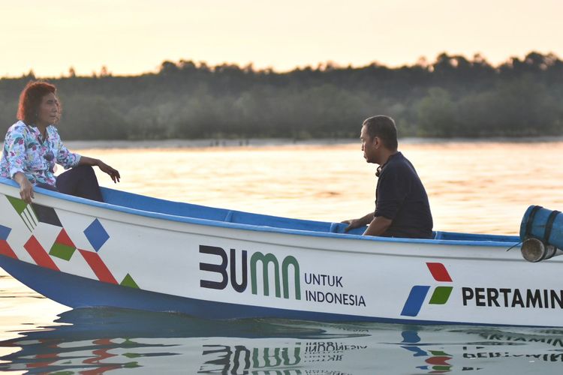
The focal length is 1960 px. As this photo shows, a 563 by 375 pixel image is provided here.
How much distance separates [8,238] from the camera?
16.0m

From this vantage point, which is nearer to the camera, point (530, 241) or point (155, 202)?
point (530, 241)

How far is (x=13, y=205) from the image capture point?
15.7 m

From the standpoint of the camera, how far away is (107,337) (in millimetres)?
14609

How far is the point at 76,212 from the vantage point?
605 inches

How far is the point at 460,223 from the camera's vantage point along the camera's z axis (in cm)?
3127

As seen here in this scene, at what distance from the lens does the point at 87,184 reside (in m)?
16.9

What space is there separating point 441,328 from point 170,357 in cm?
207

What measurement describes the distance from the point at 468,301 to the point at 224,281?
212 centimetres

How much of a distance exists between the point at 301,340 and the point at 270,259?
2.29 ft

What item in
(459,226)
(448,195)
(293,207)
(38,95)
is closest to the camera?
(38,95)

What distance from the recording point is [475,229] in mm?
29187

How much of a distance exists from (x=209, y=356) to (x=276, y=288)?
4.74 ft

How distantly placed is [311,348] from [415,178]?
1.43 metres

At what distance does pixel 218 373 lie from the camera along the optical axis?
1237 cm

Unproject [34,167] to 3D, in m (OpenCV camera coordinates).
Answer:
(-2.00, -0.16, 15.85)

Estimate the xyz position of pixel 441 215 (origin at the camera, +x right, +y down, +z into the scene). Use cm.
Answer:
(281, 49, 3431)

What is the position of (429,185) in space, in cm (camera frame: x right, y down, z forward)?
(422, -5, 5600)

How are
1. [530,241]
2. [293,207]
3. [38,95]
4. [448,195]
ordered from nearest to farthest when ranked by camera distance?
[530,241], [38,95], [293,207], [448,195]

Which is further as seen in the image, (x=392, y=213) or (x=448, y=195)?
(x=448, y=195)

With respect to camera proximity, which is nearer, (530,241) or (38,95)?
(530,241)

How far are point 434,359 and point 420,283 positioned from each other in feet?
3.16

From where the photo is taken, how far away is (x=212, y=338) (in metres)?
14.5
